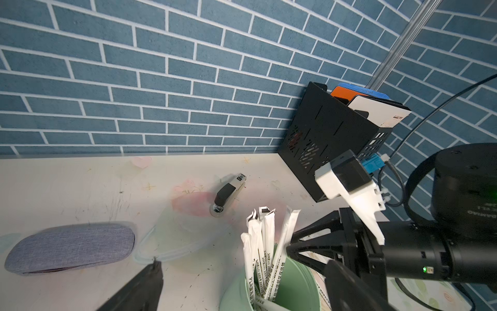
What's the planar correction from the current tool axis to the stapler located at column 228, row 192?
Shift 3.5 cm to the left and 15.9 cm down.
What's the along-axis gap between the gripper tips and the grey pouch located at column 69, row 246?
14.1 cm more.
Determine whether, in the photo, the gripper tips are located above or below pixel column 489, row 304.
In the photo, the gripper tips are above pixel column 489, row 304.
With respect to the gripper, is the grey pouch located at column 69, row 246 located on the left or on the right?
Looks like left.
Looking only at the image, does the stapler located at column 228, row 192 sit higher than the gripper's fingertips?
Yes.
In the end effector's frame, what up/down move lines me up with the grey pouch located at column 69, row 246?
Shift 15.3 cm down.
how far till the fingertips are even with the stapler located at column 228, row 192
Something like 29.1 cm.
